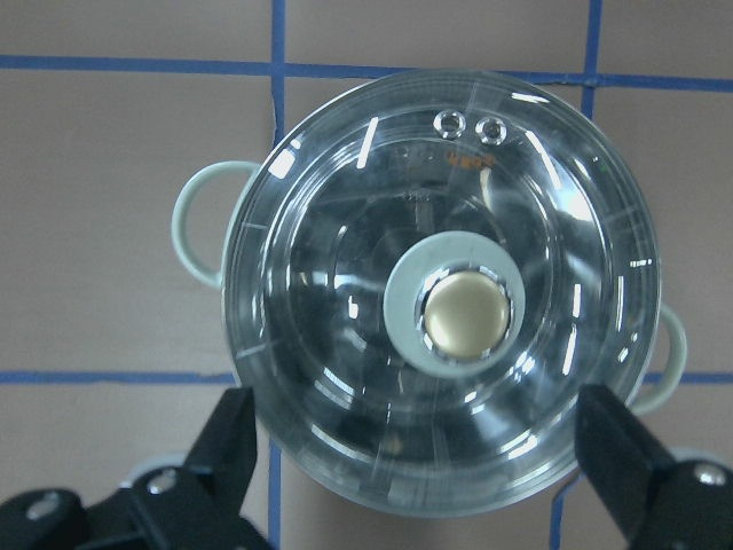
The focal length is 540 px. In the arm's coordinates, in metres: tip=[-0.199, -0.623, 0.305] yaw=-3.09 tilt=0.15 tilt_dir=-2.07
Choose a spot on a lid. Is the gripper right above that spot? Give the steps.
Lid: pixel (441, 252)
Where the gripper would land: (389, 337)
Offset right in the image ≈ 0.024 m
Offset up in the image ≈ 0.041 m
Image right, in the arm's axes = (cos(yaw), sin(yaw)) = (cos(-3.09), sin(-3.09)) = (-0.999, -0.052)
Image up, in the arm's axes = (-sin(yaw), cos(yaw)) = (0.052, -0.999)
Move = offset right × image right + offset up × image up = 0.024 × (-0.999, -0.052) + 0.041 × (0.052, -0.999) = (-0.022, -0.042) m
New position = tip + move = (-0.199, -0.623) + (-0.022, -0.042) = (-0.221, -0.665) m
Length of the move = √((-0.022)² + (-0.042)²) = 0.047 m
Lined up (within 0.02 m)? 0.047 ≥ 0.02, so no
